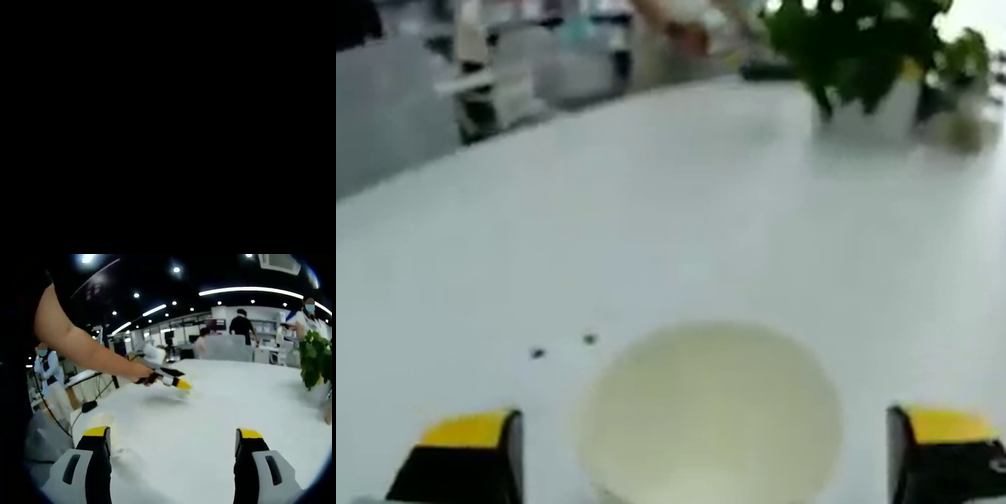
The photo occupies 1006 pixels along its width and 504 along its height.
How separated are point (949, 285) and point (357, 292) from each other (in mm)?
507

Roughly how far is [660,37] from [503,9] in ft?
13.654

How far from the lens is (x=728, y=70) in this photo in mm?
1289

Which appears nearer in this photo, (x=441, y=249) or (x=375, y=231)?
(x=441, y=249)

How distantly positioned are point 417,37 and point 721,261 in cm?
75.1

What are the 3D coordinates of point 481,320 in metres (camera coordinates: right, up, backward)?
(-0.137, -0.050, -0.286)

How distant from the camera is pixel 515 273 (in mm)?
338

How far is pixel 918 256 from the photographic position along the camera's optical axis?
311 mm

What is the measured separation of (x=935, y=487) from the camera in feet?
0.200

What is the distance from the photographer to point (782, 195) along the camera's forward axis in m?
0.434

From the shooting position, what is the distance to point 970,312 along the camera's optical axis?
0.243 meters

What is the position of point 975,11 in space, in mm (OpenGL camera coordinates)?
(3565, 2817, -3500)

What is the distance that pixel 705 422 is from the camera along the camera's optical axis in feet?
0.375

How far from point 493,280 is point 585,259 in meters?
0.080

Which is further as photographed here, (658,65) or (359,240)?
(658,65)

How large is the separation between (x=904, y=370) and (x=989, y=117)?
1.844 feet

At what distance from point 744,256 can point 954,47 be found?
48.8cm

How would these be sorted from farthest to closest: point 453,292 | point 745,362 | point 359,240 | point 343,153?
1. point 343,153
2. point 359,240
3. point 453,292
4. point 745,362

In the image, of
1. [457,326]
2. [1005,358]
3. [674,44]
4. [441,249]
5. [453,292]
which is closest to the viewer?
[1005,358]

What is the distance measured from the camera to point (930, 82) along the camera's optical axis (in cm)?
56.8

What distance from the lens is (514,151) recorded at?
26.55 inches

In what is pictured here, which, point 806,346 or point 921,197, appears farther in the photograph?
point 921,197

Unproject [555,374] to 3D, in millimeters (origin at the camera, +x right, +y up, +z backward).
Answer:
(-68, -72, -238)
